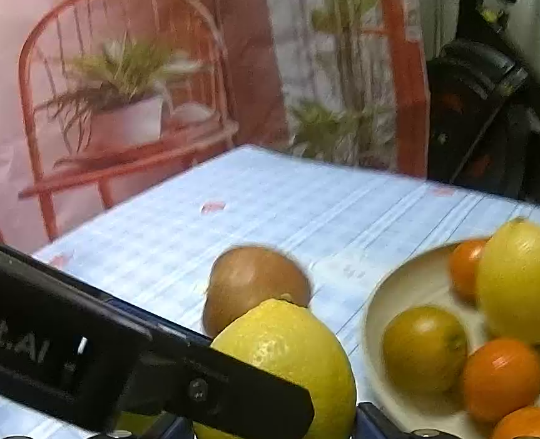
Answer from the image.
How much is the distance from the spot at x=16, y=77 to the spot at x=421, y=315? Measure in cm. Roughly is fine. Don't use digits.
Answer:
Eighty-one centimetres
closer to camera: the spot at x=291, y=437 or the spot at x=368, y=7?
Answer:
The spot at x=291, y=437
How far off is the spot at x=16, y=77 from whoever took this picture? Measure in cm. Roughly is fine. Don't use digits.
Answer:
Seventy-four centimetres
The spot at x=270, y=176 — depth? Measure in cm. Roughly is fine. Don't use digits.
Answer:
Fifty-one centimetres
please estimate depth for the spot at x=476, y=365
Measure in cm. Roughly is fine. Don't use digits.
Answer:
Eighteen centimetres
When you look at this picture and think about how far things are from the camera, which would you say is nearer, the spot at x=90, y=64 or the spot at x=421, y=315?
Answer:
The spot at x=421, y=315
